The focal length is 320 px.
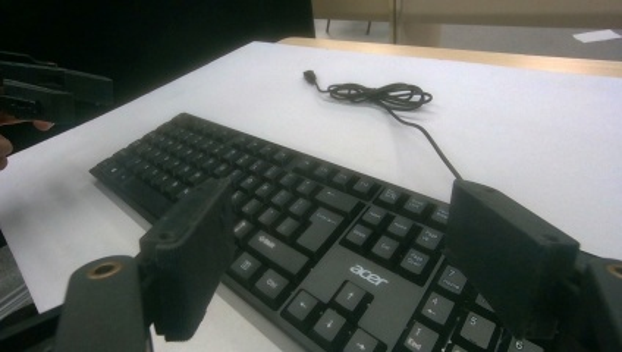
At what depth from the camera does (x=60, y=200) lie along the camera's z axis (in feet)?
1.097

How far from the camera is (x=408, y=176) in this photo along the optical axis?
269mm

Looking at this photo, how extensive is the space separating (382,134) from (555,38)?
2229 millimetres

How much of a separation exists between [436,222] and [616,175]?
0.489ft

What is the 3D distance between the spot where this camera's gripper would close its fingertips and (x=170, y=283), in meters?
0.062

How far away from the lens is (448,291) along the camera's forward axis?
0.167 m

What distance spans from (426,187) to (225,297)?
17.1 cm

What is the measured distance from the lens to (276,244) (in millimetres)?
212

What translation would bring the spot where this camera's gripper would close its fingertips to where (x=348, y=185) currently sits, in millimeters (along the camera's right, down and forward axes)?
(20, 1, 129)

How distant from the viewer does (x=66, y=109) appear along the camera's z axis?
24.0cm

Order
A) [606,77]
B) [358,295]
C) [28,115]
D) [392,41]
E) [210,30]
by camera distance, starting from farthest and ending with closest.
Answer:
[392,41] → [210,30] → [606,77] → [28,115] → [358,295]

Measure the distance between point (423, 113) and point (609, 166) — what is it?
0.159 metres

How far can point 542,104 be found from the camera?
0.315 m

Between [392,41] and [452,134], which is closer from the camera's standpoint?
[452,134]

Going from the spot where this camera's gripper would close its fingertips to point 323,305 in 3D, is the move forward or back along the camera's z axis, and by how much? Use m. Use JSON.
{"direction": "forward", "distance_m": 0.064}

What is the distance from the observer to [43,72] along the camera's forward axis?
279mm

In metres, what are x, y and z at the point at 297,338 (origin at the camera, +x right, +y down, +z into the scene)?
(-0.007, 0.086, 0.168)

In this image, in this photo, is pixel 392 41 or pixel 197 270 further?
pixel 392 41

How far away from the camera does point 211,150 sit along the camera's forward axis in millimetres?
319

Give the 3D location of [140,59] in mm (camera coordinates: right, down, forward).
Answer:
(-377, -258, 701)

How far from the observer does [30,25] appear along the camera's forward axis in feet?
1.785

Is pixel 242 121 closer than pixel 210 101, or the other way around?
pixel 242 121

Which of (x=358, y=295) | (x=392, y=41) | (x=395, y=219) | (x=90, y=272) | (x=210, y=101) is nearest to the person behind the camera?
(x=90, y=272)

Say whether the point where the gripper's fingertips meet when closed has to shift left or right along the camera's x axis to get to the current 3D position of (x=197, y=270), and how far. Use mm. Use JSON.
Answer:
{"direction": "left", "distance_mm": 35}

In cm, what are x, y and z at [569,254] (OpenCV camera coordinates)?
(5.2, 1.6, 6.4)

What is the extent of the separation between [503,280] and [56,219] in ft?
1.235

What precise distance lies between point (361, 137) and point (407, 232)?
150 millimetres
